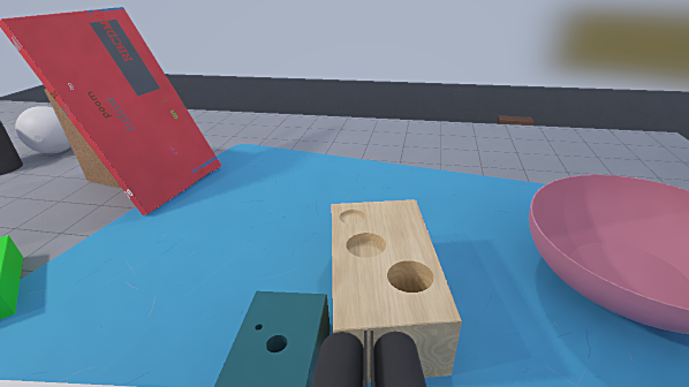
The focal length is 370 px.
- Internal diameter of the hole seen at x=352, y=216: 1.9cm
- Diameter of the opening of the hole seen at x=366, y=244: 2.6cm
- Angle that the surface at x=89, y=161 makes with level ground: 90°
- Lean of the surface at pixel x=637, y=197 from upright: 24°
